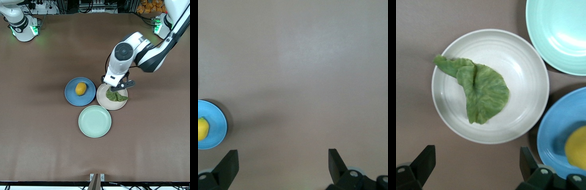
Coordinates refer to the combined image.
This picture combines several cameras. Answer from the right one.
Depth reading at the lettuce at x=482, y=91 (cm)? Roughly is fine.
Approximately 27 cm.
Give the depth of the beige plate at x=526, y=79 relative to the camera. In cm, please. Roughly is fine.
Approximately 27 cm.
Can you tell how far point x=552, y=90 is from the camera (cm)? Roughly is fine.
Approximately 28 cm.
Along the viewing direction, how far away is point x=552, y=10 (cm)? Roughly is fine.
Approximately 24 cm.
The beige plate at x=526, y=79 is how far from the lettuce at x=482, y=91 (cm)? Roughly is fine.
Approximately 8 cm.
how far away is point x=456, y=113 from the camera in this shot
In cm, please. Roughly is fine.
Approximately 28 cm.
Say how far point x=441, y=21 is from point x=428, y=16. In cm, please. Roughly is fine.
Approximately 2 cm.
